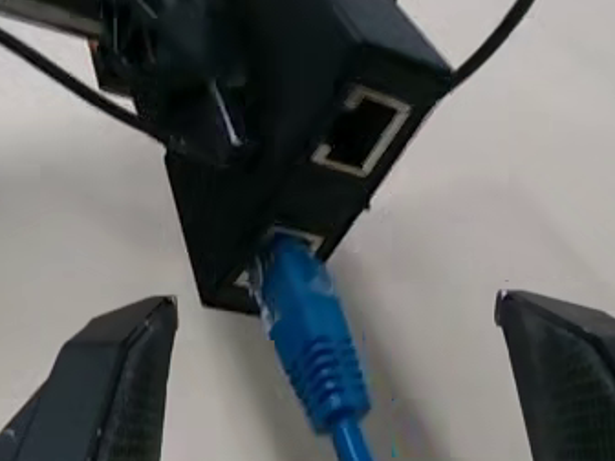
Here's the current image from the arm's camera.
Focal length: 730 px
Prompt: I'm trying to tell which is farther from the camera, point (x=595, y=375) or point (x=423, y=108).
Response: point (x=423, y=108)

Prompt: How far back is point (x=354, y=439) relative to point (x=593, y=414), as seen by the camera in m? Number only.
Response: 0.043

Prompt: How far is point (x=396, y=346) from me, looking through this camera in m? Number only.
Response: 0.263

